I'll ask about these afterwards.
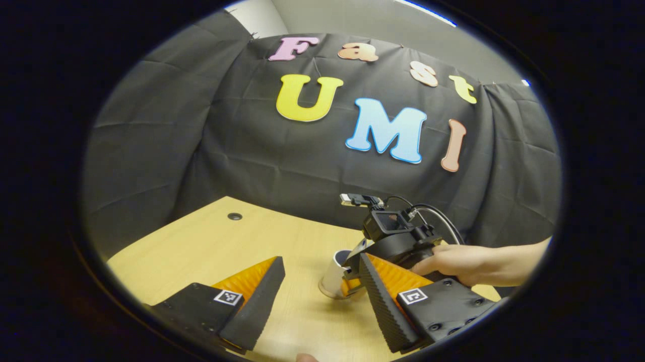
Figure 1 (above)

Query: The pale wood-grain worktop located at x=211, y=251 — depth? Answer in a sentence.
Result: I'd say 32.5 cm.
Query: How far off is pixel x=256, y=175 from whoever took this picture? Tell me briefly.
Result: Looks like 87.0 cm.
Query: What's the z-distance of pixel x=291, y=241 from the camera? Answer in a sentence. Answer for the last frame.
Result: That's 52.4 cm.
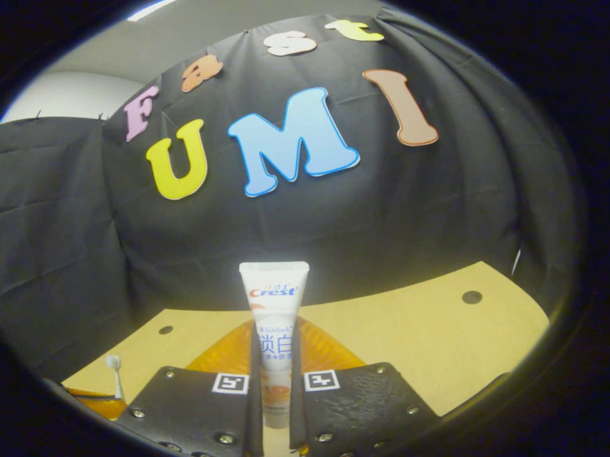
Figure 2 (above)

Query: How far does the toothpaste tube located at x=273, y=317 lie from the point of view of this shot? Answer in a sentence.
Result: It's about 12.5 cm away.
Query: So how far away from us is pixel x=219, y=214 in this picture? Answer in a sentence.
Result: I'd say 60.0 cm.
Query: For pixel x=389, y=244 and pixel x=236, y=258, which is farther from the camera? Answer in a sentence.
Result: Pixel x=236, y=258 is the more distant one.
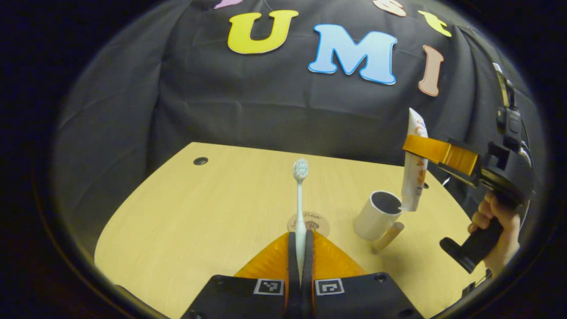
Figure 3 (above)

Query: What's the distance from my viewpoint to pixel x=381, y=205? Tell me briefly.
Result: 32.5 cm, roughly.
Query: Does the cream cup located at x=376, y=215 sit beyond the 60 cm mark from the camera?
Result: Nope.
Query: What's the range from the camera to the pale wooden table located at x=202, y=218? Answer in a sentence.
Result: It's roughly 33.6 cm from the lens.
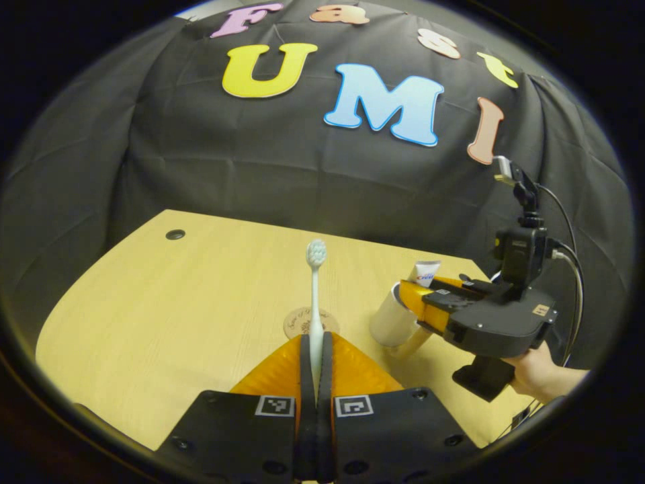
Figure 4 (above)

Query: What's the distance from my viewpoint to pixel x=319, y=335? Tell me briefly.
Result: 13.0 cm, roughly.
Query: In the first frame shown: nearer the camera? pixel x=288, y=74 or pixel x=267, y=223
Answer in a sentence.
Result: Pixel x=267, y=223 is nearer.
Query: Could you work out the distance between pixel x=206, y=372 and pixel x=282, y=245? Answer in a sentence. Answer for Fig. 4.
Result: The distance is about 42.4 cm.
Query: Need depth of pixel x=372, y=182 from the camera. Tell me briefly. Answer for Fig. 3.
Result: Somewhere near 53.4 cm.
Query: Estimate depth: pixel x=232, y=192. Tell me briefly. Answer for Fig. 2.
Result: Estimated at 58.4 cm.
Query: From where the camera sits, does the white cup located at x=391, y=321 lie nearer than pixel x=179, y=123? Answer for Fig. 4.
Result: Yep.
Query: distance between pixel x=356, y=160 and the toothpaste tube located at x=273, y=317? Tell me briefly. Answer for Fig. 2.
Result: About 47.9 cm, straight-line.
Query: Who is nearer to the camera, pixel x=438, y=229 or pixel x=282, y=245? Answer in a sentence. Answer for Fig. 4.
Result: Pretty sure it's pixel x=282, y=245.
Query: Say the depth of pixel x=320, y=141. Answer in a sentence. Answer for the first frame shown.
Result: It's about 82.6 cm away.
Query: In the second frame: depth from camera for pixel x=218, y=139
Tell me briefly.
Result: Roughly 57.5 cm from the viewpoint.
